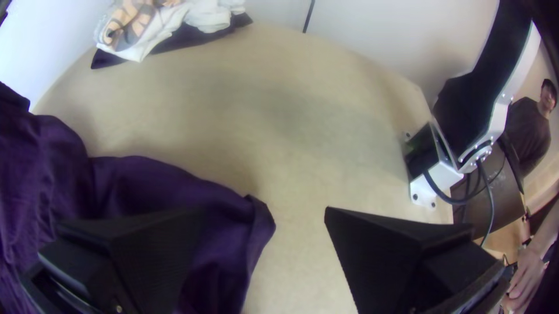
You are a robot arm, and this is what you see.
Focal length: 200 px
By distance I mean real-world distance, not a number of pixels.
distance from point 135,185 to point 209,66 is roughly 19.1 cm
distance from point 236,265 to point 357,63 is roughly 37.9 cm
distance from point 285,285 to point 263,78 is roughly 23.9 cm
